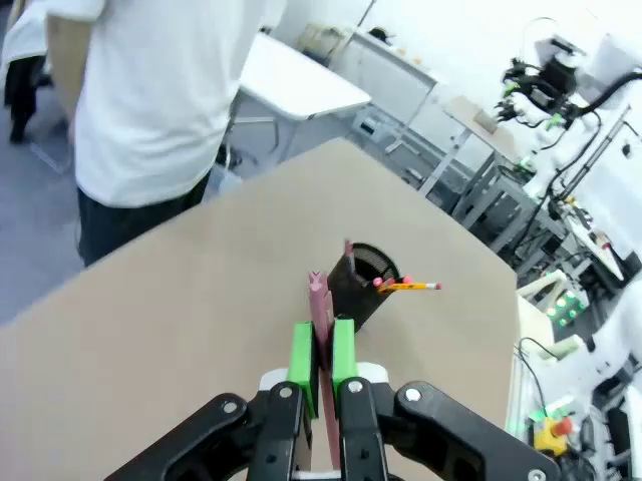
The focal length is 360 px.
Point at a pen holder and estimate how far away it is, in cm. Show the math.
Pixel: (357, 300)
Endpoints: (335, 266), (382, 302)
Size in the image = sqrt((382 - 335)^2 + (302 - 266)^2) = 59 px
Actual size ≈ 7.4 cm
Depth = focal length * actual size / size in the image = 360 * 7.4 / 59 = 45.2 cm
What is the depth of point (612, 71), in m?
0.493
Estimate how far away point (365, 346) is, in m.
0.494
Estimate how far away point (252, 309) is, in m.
0.453
